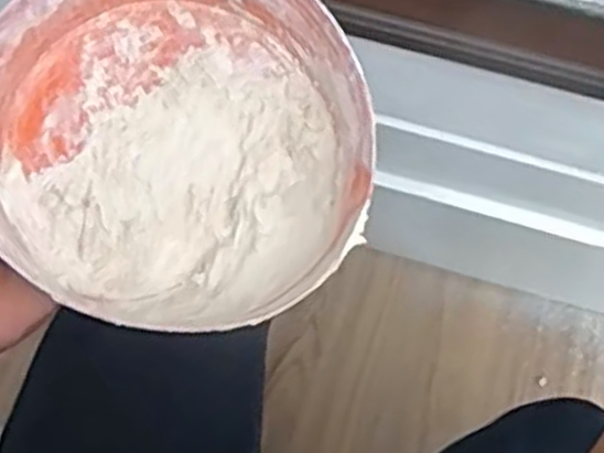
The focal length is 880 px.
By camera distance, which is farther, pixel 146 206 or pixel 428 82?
pixel 428 82

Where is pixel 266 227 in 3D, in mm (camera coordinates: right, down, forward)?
(-19, 1, 480)

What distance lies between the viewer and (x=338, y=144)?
1.624ft

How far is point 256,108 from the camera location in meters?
0.506

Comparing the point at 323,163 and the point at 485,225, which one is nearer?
the point at 323,163

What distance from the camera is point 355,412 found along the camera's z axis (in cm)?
93.6

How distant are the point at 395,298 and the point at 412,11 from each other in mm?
435

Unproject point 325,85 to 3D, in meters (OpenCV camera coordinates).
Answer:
(0.013, -0.079, 0.494)

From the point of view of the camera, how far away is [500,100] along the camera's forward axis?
67.6 cm

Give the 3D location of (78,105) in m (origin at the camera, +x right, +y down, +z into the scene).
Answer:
(-0.126, -0.069, 0.498)

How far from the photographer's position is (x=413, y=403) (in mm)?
943

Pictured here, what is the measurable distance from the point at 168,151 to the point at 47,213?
7.4 cm

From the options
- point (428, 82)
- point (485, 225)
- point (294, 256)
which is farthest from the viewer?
point (485, 225)

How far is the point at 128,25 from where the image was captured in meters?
0.508

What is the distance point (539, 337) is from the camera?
973 mm

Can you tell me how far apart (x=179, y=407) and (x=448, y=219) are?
42.0 cm

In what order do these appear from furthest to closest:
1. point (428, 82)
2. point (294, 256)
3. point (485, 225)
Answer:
1. point (485, 225)
2. point (428, 82)
3. point (294, 256)

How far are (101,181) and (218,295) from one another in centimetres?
9.2

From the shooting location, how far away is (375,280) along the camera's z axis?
98.3 cm

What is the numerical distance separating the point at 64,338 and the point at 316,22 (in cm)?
36.3

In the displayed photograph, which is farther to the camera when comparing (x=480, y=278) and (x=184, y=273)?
(x=480, y=278)

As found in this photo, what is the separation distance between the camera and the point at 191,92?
1.660 ft
